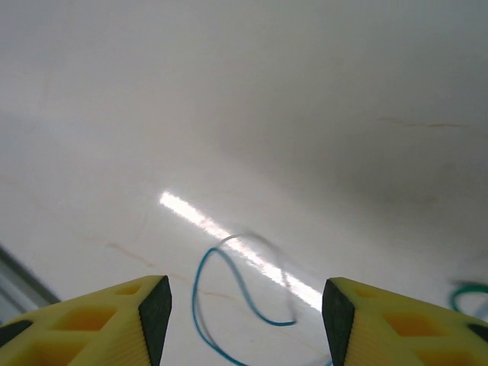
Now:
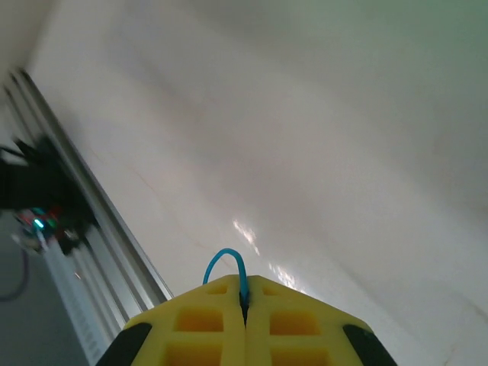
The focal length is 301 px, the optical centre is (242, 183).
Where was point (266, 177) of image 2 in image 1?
[144, 134]
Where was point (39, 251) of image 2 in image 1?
out of view
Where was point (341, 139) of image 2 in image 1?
[223, 66]
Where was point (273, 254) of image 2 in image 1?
[174, 227]
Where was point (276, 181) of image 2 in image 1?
[157, 137]
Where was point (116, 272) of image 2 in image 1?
out of view
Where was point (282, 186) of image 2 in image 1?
[165, 141]
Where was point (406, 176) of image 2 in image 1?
[304, 97]
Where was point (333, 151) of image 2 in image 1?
[216, 83]
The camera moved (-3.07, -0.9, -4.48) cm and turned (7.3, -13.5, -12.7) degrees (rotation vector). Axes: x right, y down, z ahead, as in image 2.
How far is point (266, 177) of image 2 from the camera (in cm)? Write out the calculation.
In image 1: (144, 134)
Lens distortion: small
Without the rotation = (144, 134) rotated by (-7.3, 13.5, 12.7) degrees = (227, 162)
Parallax in x = 227 - 266 = -39 px
Pixels from centre = 227 - 242 = -15 px
Depth = (focal length × move right - pixels from centre × move ahead) / parallax = (301 × (-3.07) - (-15) × (-4.48)) / (-39) = (-924.07 - 67.2) / (-39) = -991.27 / (-39) = 25.4 cm
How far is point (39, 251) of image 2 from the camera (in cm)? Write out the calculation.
In image 1: out of view, so can't triangulate
Estimated depth ≈ 43.1 cm
